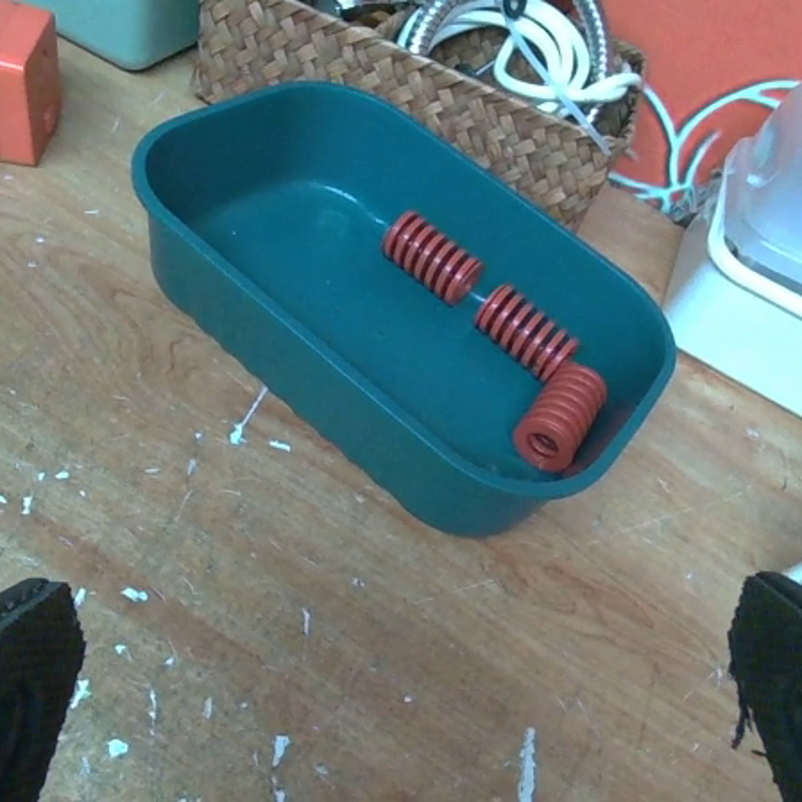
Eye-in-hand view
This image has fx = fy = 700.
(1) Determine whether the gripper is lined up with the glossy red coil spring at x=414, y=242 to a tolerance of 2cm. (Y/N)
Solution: N
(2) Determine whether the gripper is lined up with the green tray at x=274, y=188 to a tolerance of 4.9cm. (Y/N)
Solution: N
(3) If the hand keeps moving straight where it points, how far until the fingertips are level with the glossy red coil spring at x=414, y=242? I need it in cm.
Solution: about 29.5cm
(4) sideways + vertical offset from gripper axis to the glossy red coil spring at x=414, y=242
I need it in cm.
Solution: right by 0.2cm, down by 3.6cm
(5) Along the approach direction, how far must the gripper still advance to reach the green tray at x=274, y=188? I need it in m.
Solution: about 0.324m
